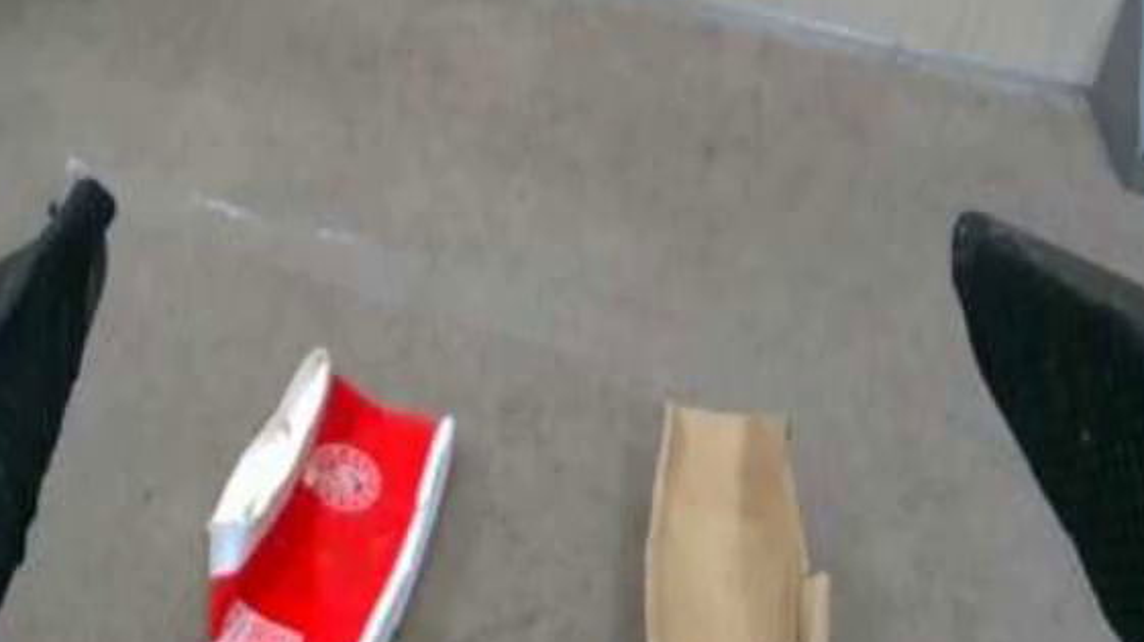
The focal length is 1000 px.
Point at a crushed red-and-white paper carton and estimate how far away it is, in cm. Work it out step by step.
Location: (325, 518)
Edge pixels: (217, 509), (409, 594)
Size in the image = sqrt((409 - 217)^2 + (594 - 509)^2) = 210 px
Actual size ≈ 9.8 cm
Depth = focal length * actual size / size in the image = 1000 * 9.8 / 210 = 46.7 cm
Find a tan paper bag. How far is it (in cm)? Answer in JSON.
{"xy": [739, 610], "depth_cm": 45.6}
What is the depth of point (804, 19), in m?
0.985
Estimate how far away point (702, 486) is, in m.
0.511
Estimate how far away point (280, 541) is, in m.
0.486
